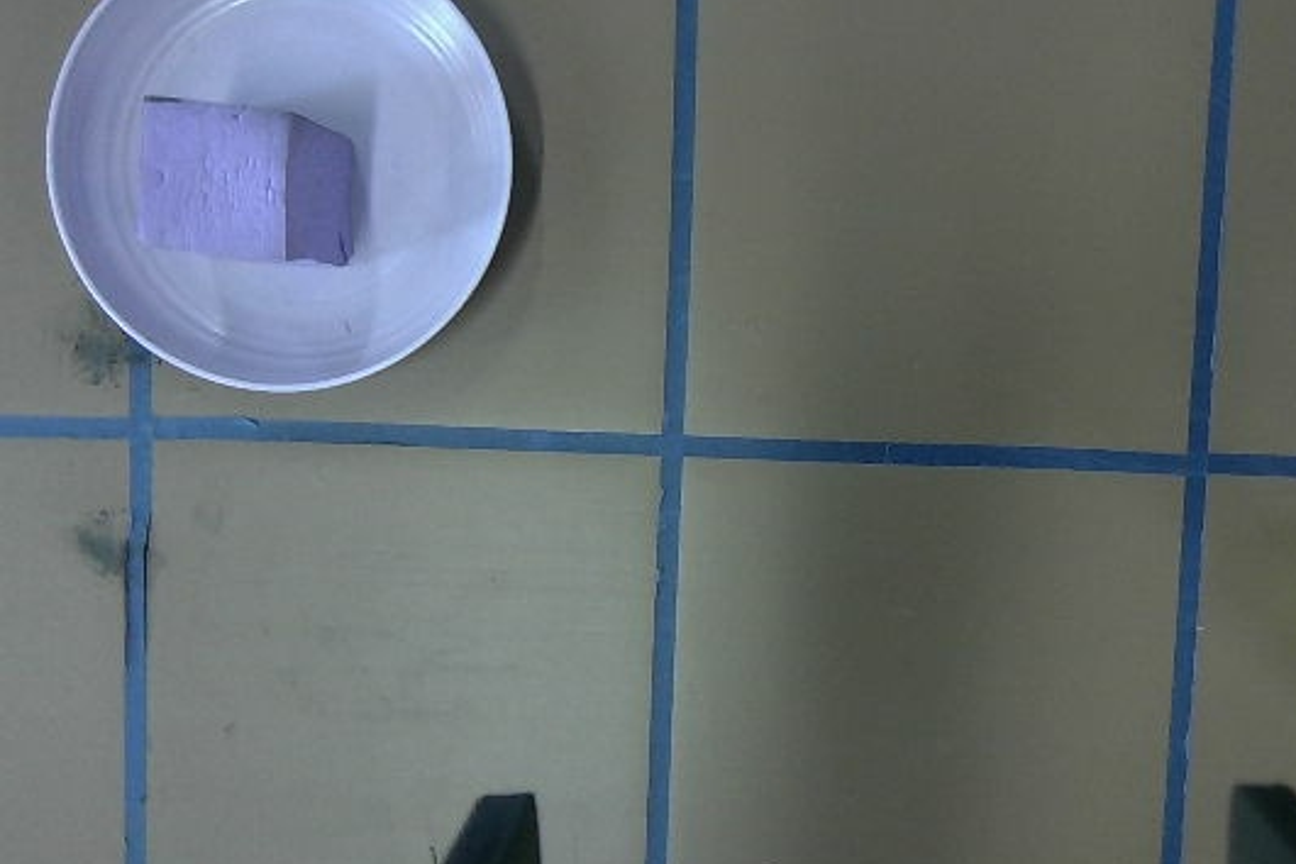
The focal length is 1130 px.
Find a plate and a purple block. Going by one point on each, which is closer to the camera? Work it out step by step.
Plate: pixel (301, 18), depth ≈ 49.9 cm
Purple block: pixel (240, 181), depth ≈ 44.4 cm
Depths: 44.4 < 49.9
Closer to the camera: purple block
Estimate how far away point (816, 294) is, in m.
0.51
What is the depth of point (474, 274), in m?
0.49
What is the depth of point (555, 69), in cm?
50.5
